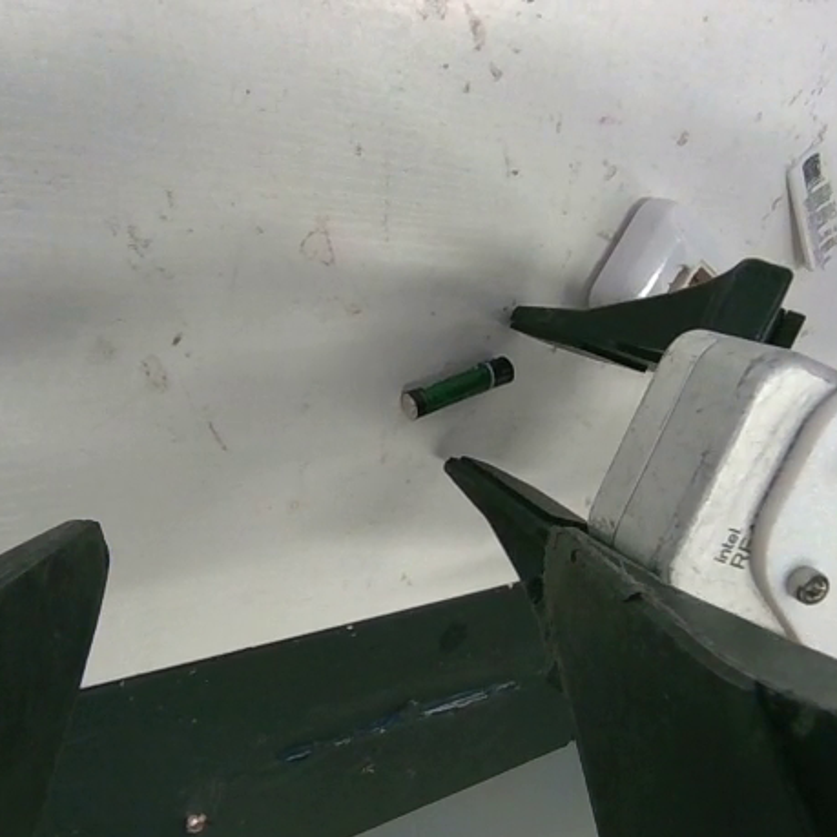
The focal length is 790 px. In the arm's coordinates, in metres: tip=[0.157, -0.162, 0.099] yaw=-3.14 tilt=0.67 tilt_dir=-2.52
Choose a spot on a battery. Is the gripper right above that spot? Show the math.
Battery: at (425, 400)
Where the gripper would land: (151, 368)
Error right in the picture ≈ 0.089 m
Error up in the picture ≈ -0.029 m
Picture right, in the arm's axes = (cos(yaw), sin(yaw)) = (cos(-3.14), sin(-3.14)) = (-1.000, -0.002)
Picture up, in the arm's axes = (-sin(yaw), cos(yaw)) = (0.002, -1.000)
Move = error right · picture right + error up · picture up = 0.089 · (-1.000, -0.002) + (-0.029) · (0.002, -1.000) = (-0.089, 0.029) m
Goal = tip + move = (0.157, -0.162) + (-0.089, 0.029) = (0.068, -0.133) m
Distance to move = √((-0.089)² + 0.029²) = 0.094 m
Lined up (within 0.02 m)? 0.094 ≥ 0.02, so no
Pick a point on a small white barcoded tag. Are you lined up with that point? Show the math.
Small white barcoded tag: at (812, 199)
Where the gripper would land: (151, 368)
Error right in the picture ≈ 0.297 m
Error up in the picture ≈ 0.015 m
Picture right, in the arm's axes = (cos(yaw), sin(yaw)) = (cos(-3.14), sin(-3.14)) = (-1.000, -0.002)
Picture up, in the arm's axes = (-sin(yaw), cos(yaw)) = (0.002, -1.000)
Move = error right · picture right + error up · picture up = 0.297 · (-1.000, -0.002) + 0.015 · (0.002, -1.000) = (-0.297, -0.016) m
Goal = tip + move = (0.157, -0.162) + (-0.297, -0.016) = (-0.140, -0.178) m
Distance to move = √((-0.297)² + (-0.016)²) = 0.297 m
Lined up (within 0.02 m)? 0.297 ≥ 0.02, so no
